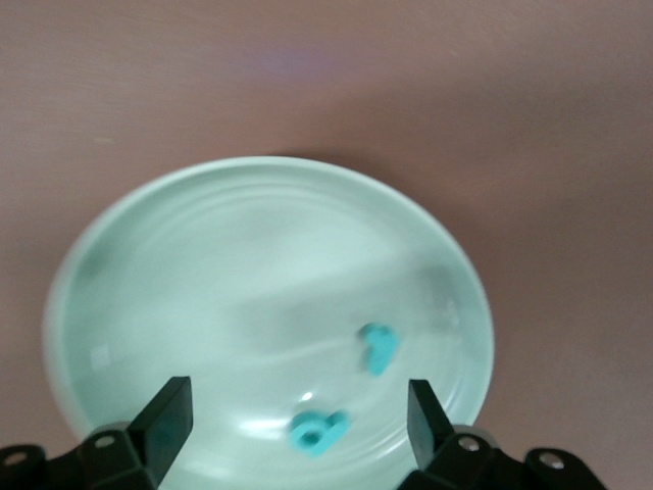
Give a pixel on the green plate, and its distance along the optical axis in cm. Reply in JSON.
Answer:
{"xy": [205, 265], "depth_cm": 18.3}

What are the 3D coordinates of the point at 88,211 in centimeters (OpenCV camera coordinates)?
(-10.9, -1.6, 17.8)

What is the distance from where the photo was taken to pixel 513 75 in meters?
0.162

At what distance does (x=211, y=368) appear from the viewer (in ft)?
0.665

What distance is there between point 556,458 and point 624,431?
7.38 inches

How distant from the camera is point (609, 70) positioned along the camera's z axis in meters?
0.162

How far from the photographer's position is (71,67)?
6.18 inches

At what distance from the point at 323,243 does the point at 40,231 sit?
0.131 meters

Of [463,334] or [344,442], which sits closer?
[463,334]

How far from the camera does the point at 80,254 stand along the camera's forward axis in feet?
0.517

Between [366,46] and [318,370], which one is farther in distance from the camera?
[318,370]

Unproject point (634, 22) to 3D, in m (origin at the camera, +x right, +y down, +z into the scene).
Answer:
(0.122, -0.089, 0.157)

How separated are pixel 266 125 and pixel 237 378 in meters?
0.128

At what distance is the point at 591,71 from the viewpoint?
6.40 inches

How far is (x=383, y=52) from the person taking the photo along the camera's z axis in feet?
0.519

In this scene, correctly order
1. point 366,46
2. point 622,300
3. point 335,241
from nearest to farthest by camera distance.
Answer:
point 366,46 → point 335,241 → point 622,300

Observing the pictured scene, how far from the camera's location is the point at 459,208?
7.14 inches

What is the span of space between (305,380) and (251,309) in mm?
49
